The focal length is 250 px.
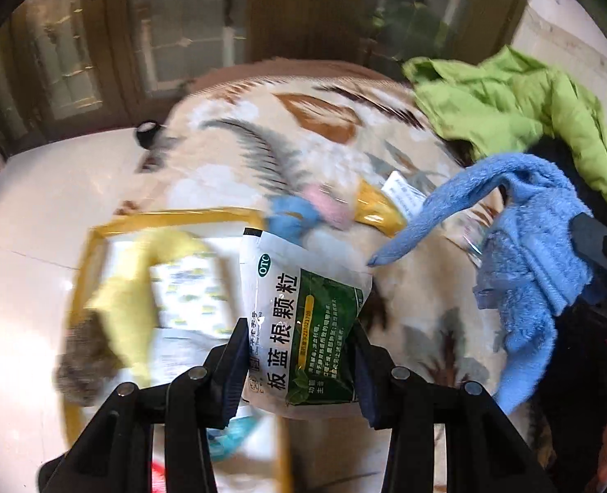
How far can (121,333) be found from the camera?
0.469ft

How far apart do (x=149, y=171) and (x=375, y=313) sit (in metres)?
0.325

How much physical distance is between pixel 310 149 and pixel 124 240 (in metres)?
0.252

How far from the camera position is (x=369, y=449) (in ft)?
0.535

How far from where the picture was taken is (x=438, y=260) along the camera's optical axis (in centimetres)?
27.1

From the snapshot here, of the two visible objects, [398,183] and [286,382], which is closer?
[286,382]

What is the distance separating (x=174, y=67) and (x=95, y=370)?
1.145 meters

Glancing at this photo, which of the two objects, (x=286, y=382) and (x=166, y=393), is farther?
(x=286, y=382)

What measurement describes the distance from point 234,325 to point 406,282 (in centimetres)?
17.6

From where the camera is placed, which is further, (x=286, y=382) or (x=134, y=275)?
(x=134, y=275)

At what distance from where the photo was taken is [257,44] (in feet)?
2.322

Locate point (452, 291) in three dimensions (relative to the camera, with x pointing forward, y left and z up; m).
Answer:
(0.255, -0.174, -0.050)

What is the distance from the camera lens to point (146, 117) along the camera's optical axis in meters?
0.950

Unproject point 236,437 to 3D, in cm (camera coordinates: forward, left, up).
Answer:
(14.3, 4.9, -14.0)

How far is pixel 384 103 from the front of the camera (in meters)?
0.433

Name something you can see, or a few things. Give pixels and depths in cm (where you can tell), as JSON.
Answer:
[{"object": "leaf-patterned blanket", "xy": [310, 146], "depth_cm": 32.1}, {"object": "yellow-rimmed box", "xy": [171, 220], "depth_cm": 20.2}, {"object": "yellow cloth", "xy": [134, 294], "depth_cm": 15.9}, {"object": "white-and-green medicine sachet", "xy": [306, 314], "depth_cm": 9.7}, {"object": "lime-green garment", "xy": [520, 101]}]

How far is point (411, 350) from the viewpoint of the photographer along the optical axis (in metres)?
0.214

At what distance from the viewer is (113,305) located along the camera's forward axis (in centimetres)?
14.4
